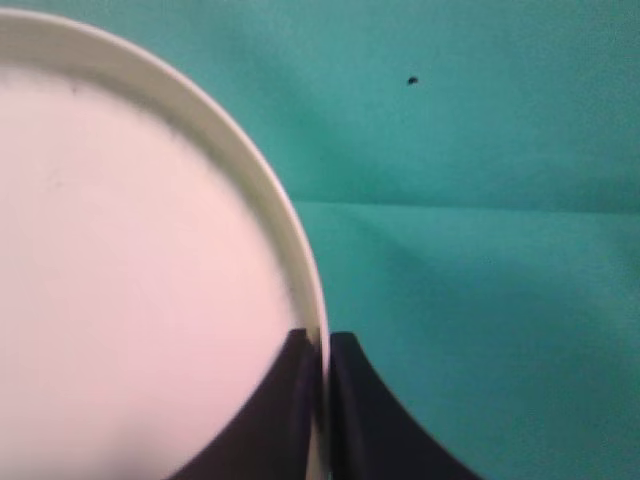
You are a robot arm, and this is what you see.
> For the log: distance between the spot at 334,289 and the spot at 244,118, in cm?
7.0 cm
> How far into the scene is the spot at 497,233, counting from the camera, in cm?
18.7 cm
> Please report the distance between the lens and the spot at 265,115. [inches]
7.0 in
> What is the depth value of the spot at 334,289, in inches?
7.0 in
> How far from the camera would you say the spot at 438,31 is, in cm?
18.6 cm
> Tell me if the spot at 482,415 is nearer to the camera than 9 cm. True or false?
false
